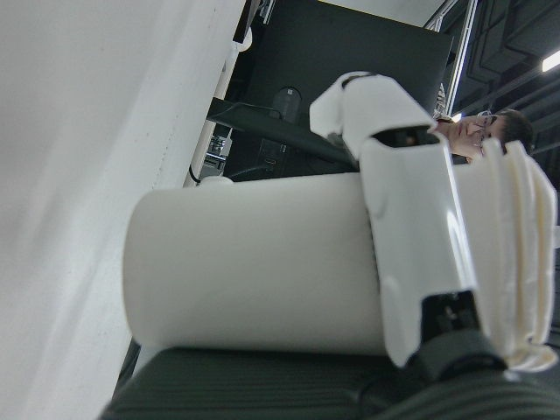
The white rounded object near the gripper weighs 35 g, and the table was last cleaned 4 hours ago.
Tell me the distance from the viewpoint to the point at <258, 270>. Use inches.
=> 5.5in
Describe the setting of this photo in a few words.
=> Indoors, at a white table
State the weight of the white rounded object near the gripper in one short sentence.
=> The white rounded object weighs 35 g.
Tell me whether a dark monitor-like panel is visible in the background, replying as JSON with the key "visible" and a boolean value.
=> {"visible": true}
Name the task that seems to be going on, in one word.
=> Grasping
